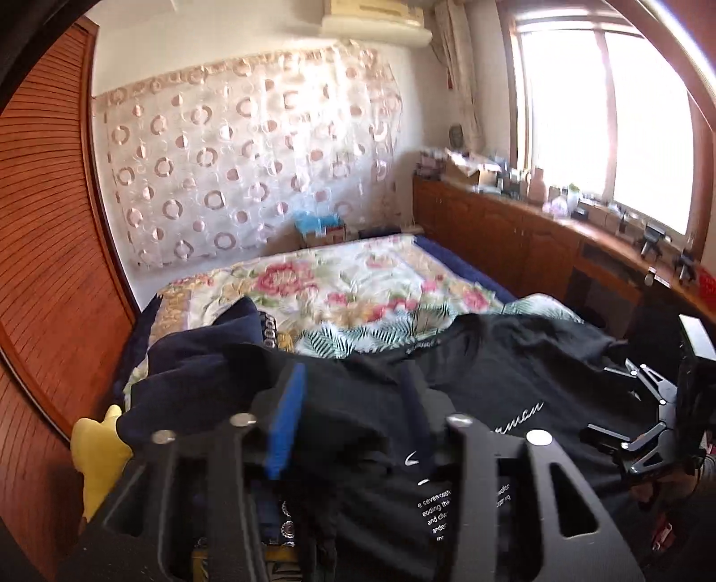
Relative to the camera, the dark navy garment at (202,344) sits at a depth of 25.9 cm.
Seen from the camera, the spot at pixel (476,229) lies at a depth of 160.1 cm.
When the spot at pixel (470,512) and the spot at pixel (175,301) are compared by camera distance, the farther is the spot at pixel (175,301).
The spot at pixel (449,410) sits 8.0 cm from the camera.
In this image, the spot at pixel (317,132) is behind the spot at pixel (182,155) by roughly 25.8 cm.
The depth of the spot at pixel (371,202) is 203.0 cm.
